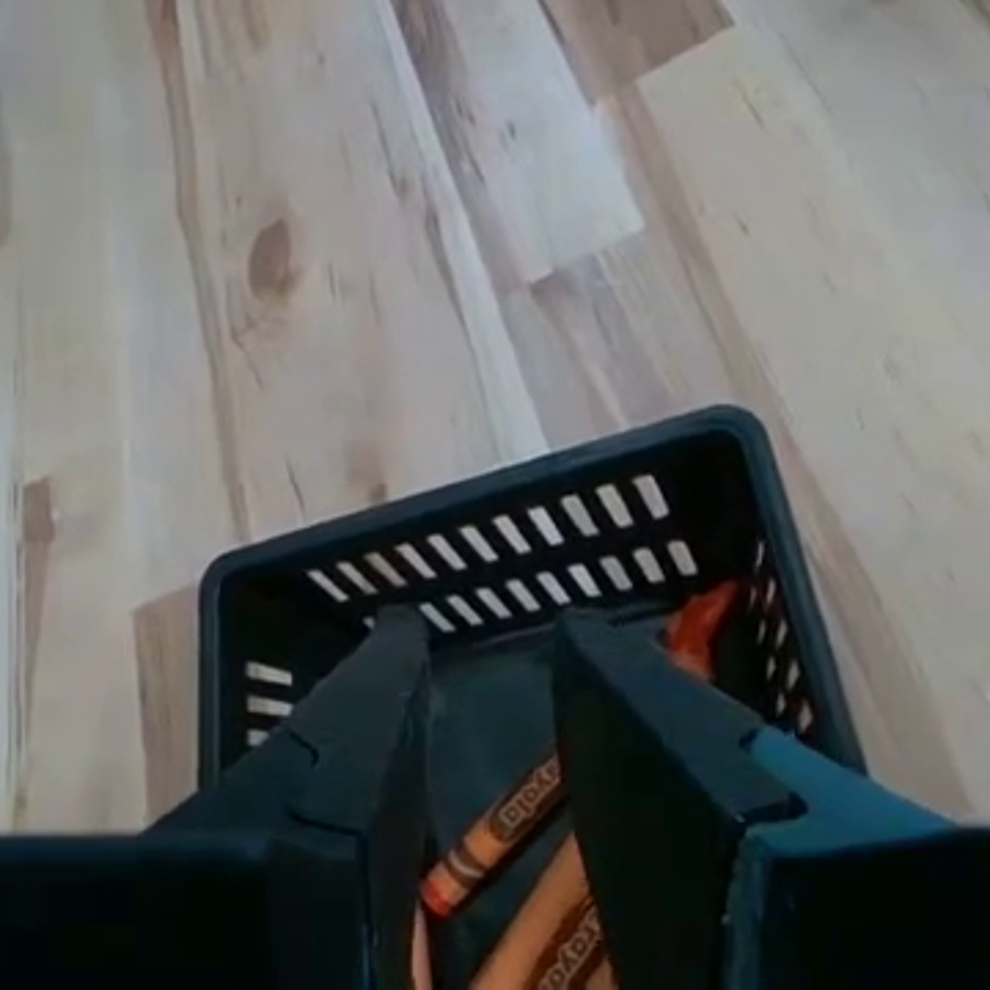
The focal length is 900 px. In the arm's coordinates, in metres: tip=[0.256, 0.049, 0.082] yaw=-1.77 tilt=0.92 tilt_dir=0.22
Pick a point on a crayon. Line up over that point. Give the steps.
Crayon: at (529, 801)
Spot straight below the gripper: (676, 762)
Error right in the picture ~ -0.027 m
Error up in the picture ~ -0.008 m
Picture right, in the arm's axes = (cos(yaw), sin(yaw)) = (cos(-1.77), sin(-1.77)) = (-0.198, -0.980)
Picture up, in the arm's axes = (-sin(yaw), cos(yaw)) = (0.980, -0.198)
Move = error right * picture right + error up * picture up = -0.027 * (-0.198, -0.980) + (-0.008) * (0.980, -0.198) = (-0.002, 0.028) m
Goal = tip + move = (0.256, 0.049) + (-0.002, 0.028) = (0.254, 0.077) m
Distance to move = sqrt((-0.002)**2 + 0.028**2) = 0.028 m
Lined up before moving (within 0.02 m)? 0.028 >= 0.02, so no
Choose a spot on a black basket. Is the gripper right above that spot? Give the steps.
Black basket: at (609, 526)
Spot straight below the gripper: (676, 762)
Error right in the picture ~ 0.000 m
Error up in the picture ~ 0.039 m
Picture right, in the arm's axes = (cos(yaw), sin(yaw)) = (cos(-1.77), sin(-1.77)) = (-0.198, -0.980)
Picture up, in the arm's axes = (-sin(yaw), cos(yaw)) = (0.980, -0.198)
Move = error right * picture right + error up * picture up = 0.000 * (-0.198, -0.980) + 0.039 * (0.980, -0.198) = (0.038, -0.008) m
Goal = tip + move = (0.256, 0.049) + (0.038, -0.008) = (0.294, 0.041) m
Distance to move = sqrt(0.038**2 + (-0.008)**2) = 0.039 m
Lined up (within 0.02 m)? 0.039 >= 0.02, so no
